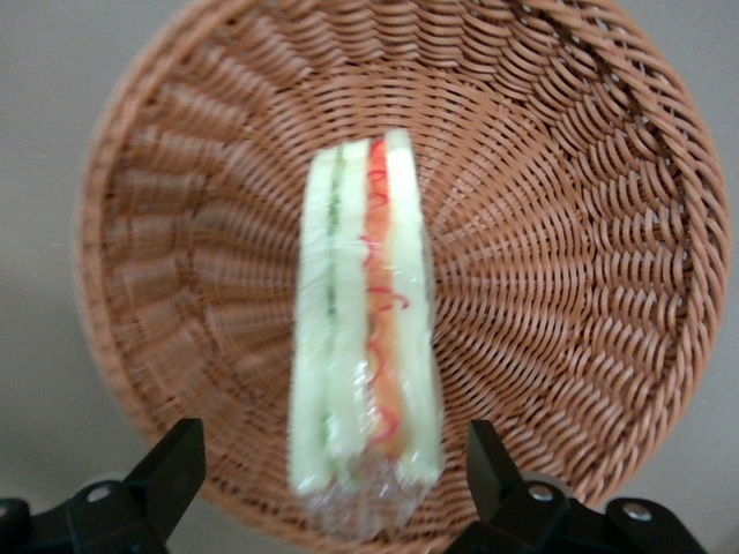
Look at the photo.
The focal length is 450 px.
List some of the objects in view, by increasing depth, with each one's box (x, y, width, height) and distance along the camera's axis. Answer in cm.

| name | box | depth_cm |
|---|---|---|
| plastic-wrapped sandwich | [289, 130, 154, 410] | 14.8 |
| brown wicker basket | [79, 0, 650, 553] | 22.7 |

